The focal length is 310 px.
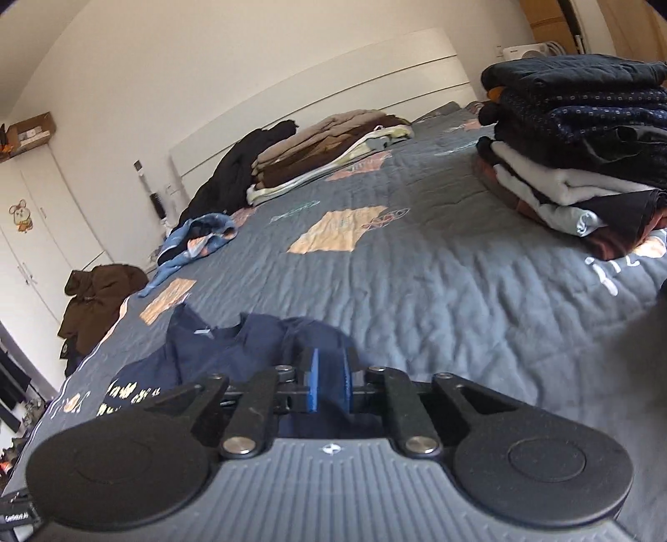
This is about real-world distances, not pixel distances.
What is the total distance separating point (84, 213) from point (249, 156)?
189.2 cm

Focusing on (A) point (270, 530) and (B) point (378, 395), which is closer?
(A) point (270, 530)

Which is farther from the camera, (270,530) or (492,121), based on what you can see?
(492,121)

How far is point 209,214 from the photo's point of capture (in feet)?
3.91

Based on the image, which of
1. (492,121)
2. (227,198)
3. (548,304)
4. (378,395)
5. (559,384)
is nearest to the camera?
(378,395)

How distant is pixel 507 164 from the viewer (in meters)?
0.46

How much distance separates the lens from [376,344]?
1.095 ft

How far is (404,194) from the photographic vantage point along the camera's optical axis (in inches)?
26.26

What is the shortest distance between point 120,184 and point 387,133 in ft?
6.30

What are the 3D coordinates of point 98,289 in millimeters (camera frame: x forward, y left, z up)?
(1063, 995, -35)

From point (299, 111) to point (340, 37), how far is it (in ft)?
1.60

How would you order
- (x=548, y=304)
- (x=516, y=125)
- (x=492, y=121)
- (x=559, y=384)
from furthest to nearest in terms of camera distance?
(x=492, y=121)
(x=516, y=125)
(x=548, y=304)
(x=559, y=384)

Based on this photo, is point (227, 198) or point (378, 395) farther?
point (227, 198)

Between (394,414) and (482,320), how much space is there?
256mm

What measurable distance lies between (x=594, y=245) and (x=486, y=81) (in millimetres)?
382

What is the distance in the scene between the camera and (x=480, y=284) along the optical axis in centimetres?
32.5

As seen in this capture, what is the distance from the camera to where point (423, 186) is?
2.165 feet

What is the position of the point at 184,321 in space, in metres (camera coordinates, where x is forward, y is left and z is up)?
(0.452, 0.230, -0.064)

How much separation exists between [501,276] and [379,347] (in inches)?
6.38

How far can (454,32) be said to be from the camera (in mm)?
1169

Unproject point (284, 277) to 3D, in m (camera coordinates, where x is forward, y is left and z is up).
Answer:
(0.581, 0.085, 0.008)

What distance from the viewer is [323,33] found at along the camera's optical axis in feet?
4.15

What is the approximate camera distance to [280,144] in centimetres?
120.5
